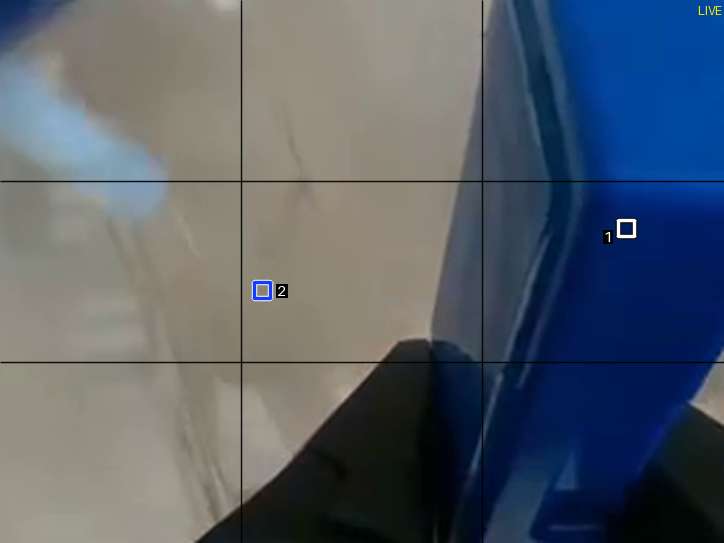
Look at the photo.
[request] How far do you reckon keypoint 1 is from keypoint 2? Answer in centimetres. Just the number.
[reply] 9.0
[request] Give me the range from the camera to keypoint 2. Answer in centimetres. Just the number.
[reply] 13.0
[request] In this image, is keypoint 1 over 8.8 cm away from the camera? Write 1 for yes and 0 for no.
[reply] 0
